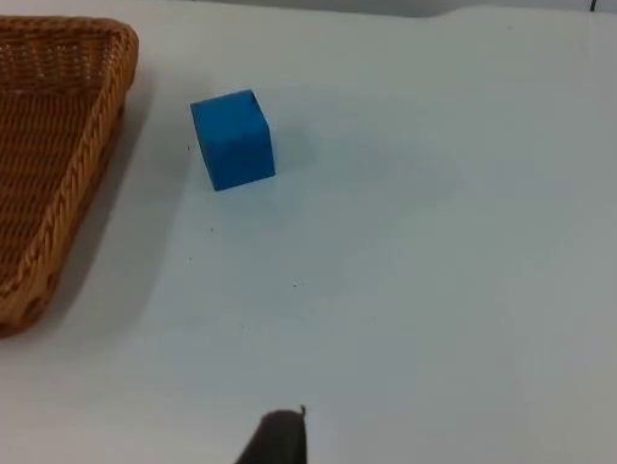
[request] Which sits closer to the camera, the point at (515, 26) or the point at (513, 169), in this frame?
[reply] the point at (513, 169)
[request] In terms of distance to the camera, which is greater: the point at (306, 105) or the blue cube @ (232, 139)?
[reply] the point at (306, 105)
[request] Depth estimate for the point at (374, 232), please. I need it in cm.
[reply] 53.6 cm
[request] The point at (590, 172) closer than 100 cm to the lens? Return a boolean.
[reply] true
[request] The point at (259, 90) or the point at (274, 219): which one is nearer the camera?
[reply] the point at (274, 219)
